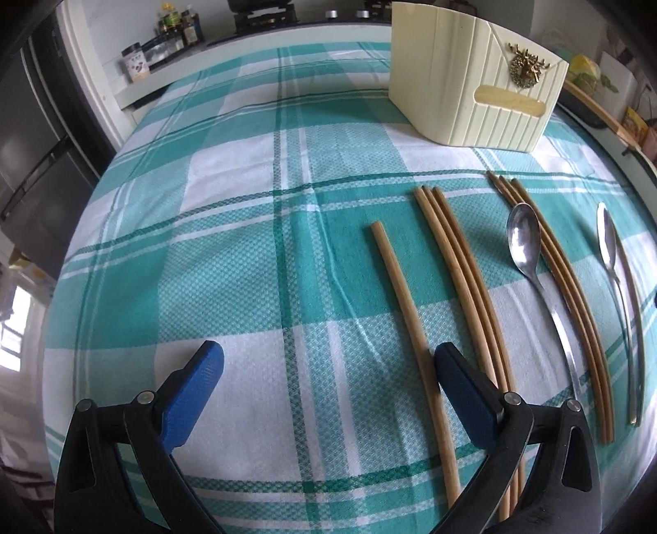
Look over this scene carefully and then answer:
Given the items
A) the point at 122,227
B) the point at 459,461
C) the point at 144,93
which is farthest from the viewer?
the point at 144,93

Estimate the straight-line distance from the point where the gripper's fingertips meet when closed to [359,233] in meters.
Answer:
0.062

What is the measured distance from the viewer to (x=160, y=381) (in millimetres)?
108

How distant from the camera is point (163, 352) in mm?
116

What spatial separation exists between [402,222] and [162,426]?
0.156 meters

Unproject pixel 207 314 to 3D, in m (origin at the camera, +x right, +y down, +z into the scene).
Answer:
(-0.065, 0.023, 0.126)

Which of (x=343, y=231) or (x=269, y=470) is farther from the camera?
(x=343, y=231)

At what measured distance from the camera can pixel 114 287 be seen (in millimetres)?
139

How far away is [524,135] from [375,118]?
15.7 centimetres

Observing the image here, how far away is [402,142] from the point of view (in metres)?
0.190

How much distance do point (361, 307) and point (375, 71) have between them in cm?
36.9

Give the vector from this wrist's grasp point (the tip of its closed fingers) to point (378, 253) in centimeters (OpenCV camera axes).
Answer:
(2.9, -4.5, 0.8)

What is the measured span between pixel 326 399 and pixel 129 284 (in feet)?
0.497

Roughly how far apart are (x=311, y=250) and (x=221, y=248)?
0.184 feet

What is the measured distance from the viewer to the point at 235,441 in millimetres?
94

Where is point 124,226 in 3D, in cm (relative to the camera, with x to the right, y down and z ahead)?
(-17.6, -4.0, 16.8)

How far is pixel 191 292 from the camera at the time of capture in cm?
13.3

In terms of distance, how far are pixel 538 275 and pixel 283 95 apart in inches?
12.65

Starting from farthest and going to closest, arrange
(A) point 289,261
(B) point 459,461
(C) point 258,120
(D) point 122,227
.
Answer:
(C) point 258,120 → (D) point 122,227 → (A) point 289,261 → (B) point 459,461

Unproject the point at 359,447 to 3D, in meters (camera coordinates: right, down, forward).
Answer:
(0.015, 0.077, 0.092)

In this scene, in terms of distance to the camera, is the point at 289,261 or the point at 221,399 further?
the point at 289,261

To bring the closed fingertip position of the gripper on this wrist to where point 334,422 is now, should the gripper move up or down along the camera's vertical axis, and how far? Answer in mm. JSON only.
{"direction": "down", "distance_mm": 31}

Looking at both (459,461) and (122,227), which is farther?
(122,227)

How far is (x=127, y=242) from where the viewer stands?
15.8cm

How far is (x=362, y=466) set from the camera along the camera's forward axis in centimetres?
8.7

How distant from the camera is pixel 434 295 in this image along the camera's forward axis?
4.87 inches

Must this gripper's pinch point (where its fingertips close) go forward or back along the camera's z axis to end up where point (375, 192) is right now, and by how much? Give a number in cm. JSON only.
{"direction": "forward", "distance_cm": 3.0}
